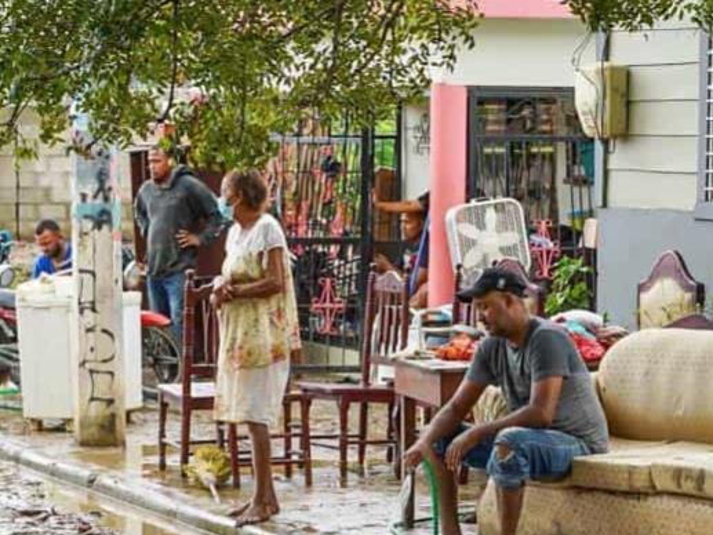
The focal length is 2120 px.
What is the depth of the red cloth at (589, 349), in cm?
1303.1
